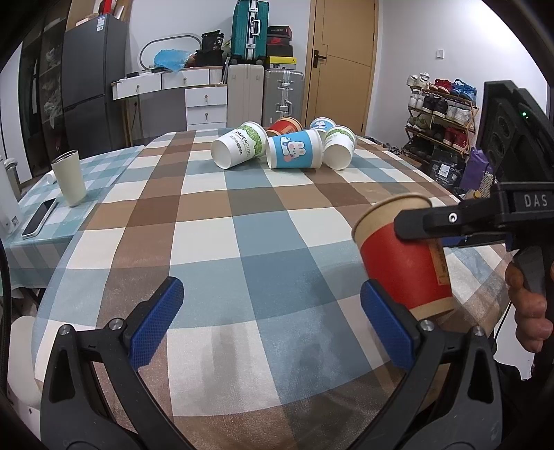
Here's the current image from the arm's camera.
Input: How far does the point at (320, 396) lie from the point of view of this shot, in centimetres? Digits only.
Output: 9.4
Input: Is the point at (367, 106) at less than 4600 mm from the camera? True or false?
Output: true
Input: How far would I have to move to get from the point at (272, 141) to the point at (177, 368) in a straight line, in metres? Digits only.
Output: 0.322
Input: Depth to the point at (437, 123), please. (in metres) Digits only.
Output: 1.336
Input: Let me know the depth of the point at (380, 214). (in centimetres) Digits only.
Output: 13.2
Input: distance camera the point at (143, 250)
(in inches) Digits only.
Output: 7.2
